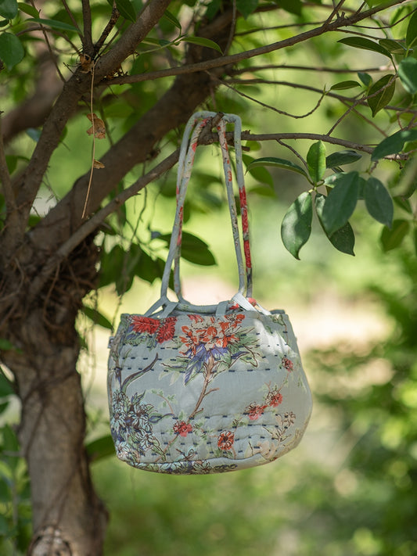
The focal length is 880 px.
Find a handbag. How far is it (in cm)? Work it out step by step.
Pixel: (205, 359)
Edges: (202, 471), (214, 115)
Size in the image = √((214 − 202)² + (471 − 115)²) = 356 px
Real size ≈ 50.0 cm
Distance from the camera = focal length × real size ÷ size in the image = 880 × 50.0 ÷ 356 = 123.6 cm
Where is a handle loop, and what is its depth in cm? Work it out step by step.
Pixel: (181, 196)
Edges: (204, 307), (215, 113)
Size in the image = √((215 − 204)² + (307 − 113)²) = 194 px
Real size ≈ 29.1 cm
Distance from the camera = focal length × real size ÷ size in the image = 880 × 29.1 ÷ 194 = 132.0 cm
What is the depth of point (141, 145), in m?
1.659
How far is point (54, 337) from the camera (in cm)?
161.7
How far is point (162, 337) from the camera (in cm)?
125.2
